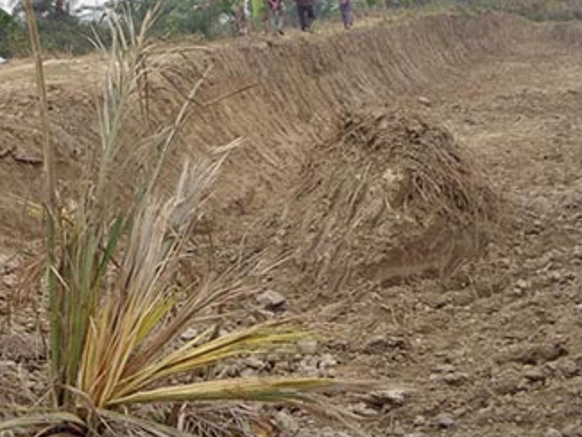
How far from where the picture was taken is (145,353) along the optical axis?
1974 millimetres

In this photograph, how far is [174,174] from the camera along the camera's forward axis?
6.29 meters

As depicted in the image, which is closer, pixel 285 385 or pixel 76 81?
pixel 285 385

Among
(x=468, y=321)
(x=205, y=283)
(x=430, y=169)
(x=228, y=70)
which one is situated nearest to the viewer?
(x=205, y=283)

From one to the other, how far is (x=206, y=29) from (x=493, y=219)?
10.6 meters

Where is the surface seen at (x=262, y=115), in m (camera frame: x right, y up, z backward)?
(-0.36, 1.28, -8.64)

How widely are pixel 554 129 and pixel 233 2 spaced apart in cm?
642

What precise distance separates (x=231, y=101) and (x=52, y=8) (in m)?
11.9

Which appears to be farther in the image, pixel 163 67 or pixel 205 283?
pixel 163 67

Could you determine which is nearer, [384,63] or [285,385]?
[285,385]

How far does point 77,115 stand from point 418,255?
323cm

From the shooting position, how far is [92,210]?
1.99 meters

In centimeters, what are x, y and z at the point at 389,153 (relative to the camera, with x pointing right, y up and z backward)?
(71, 47, -504)

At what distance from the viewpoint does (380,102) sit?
11.7m

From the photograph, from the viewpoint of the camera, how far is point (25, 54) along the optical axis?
10911 millimetres

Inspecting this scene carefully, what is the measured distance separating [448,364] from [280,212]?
267 cm

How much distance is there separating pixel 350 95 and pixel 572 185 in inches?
217

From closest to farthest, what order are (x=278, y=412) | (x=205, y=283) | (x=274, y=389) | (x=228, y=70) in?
(x=274, y=389), (x=205, y=283), (x=278, y=412), (x=228, y=70)

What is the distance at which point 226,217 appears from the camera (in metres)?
6.18

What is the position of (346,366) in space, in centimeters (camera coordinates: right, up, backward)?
(27, -72, -346)

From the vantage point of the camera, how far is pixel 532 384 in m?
3.07

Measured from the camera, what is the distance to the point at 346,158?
213 inches

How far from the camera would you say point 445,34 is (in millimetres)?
17019
